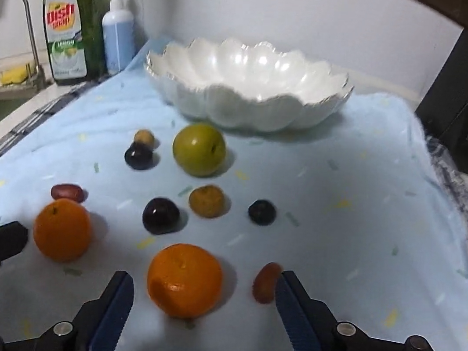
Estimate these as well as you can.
Could you check if the green round fruit at (x=199, y=143) is to the left or right of the light blue cloth at (x=367, y=227) in this image?
Left.

Would you say the white scalloped bowl at (x=260, y=86) is closer to the viewer than the green round fruit at (x=199, y=143), or farther from the viewer?
Farther.

Which side of the image would the light blue cloth at (x=367, y=227) move toward on its way to the white scalloped bowl at (x=260, y=86), the left or the right?
Left.

Relative to the photo, should the light blue cloth at (x=367, y=227) be pushed down or up so it arrives at the faucet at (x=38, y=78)?
Up.

Where the faucet is the reference, is the white scalloped bowl at (x=260, y=86) right or left of it in the photo?
Right.

Say whether the white scalloped bowl at (x=260, y=86) appears up or down from the light blue cloth at (x=367, y=227) in the image.
Up.

